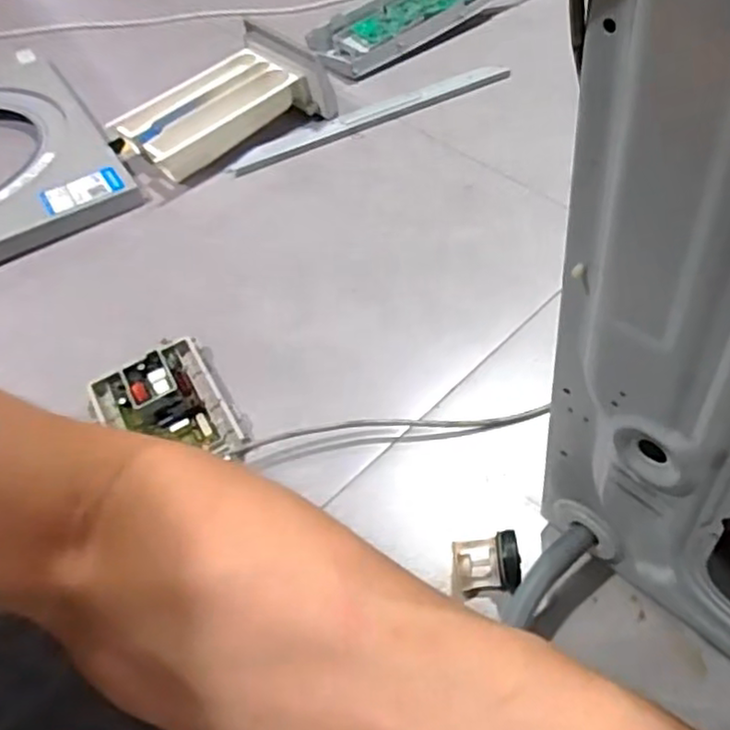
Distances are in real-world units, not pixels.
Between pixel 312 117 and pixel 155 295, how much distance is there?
438 mm

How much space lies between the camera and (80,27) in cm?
147.1

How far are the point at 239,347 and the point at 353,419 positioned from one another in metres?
0.20

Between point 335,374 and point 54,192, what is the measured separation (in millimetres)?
546

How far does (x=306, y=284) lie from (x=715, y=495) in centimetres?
63.4

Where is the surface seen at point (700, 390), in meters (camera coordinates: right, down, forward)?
(0.178, 0.013, 0.336)

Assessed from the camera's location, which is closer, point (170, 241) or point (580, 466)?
point (580, 466)

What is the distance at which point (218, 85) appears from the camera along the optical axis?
1158 mm

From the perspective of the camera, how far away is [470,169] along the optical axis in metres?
1.01

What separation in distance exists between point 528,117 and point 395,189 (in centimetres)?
30.6

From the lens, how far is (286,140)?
1132 mm

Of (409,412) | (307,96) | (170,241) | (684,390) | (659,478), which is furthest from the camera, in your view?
(307,96)

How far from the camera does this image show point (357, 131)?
44.66 inches

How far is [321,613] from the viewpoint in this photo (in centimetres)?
24.0

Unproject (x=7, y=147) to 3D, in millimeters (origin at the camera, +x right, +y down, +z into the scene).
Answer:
(-615, -396, 1264)

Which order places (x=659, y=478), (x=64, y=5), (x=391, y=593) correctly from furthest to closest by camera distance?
(x=64, y=5), (x=659, y=478), (x=391, y=593)

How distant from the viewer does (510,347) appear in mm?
823

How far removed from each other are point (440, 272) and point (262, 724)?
2.368 ft

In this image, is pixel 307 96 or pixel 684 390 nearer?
pixel 684 390

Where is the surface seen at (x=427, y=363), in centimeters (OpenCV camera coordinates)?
(8.2, -0.7, 82.7)

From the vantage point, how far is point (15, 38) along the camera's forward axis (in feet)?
4.91

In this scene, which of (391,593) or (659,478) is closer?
(391,593)

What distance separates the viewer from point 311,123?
3.767 ft
